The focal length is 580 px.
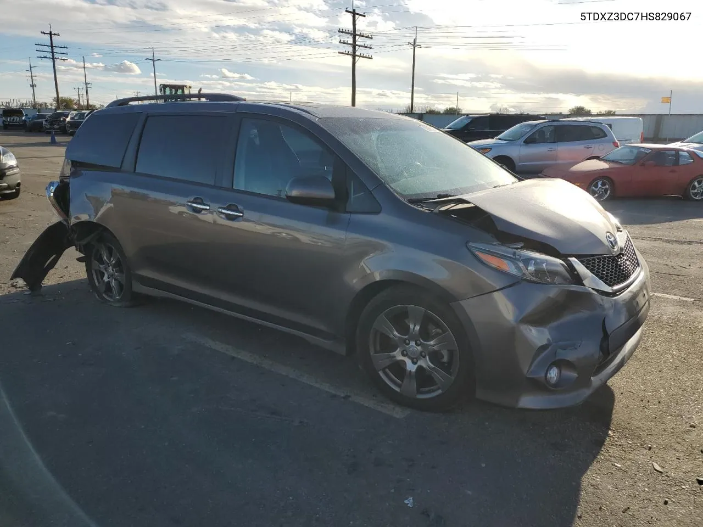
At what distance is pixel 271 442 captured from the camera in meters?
3.19

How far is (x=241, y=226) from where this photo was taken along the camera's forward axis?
4.09 metres

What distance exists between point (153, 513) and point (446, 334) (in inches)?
68.9

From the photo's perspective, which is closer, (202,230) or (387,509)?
(387,509)

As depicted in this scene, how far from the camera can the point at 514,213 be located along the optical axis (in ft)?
11.1

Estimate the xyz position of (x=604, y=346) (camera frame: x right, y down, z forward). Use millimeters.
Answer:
(1355, 443, 3090)

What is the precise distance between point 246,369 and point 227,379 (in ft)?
0.63

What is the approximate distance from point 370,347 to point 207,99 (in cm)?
271

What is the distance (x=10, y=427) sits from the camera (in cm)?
335

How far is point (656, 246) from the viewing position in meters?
8.05

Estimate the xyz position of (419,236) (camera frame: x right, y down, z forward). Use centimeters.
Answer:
(39, -15, 331)

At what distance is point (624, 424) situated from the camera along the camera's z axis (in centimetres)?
336

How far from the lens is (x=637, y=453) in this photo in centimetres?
308

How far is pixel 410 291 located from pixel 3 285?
4871mm

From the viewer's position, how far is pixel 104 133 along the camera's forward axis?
530 cm

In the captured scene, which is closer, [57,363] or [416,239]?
[416,239]

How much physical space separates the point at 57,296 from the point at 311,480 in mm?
4085

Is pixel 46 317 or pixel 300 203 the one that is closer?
pixel 300 203

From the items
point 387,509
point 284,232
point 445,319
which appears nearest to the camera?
point 387,509

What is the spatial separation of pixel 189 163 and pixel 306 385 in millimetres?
1996

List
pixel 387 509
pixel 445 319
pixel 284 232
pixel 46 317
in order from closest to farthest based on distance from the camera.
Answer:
pixel 387 509, pixel 445 319, pixel 284 232, pixel 46 317

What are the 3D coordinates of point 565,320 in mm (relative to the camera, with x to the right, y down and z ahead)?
(1128, 299, 3033)

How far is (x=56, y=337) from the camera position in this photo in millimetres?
4703
